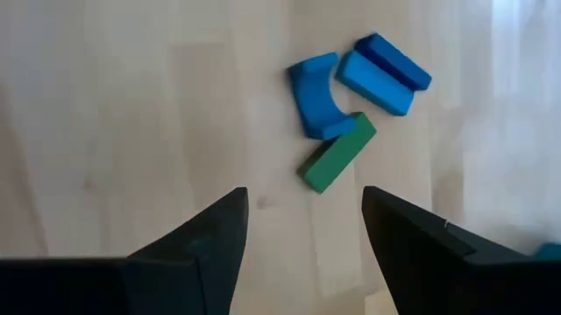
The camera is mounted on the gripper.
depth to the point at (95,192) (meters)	0.19
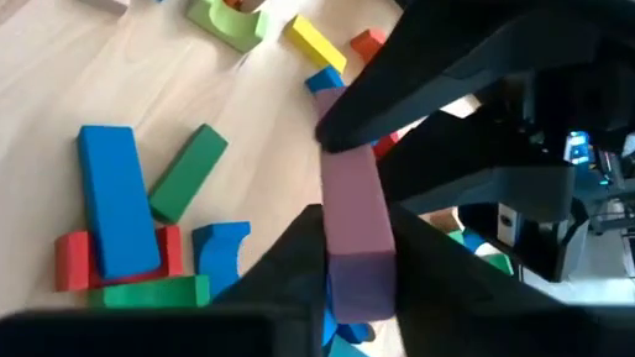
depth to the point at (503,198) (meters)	0.14
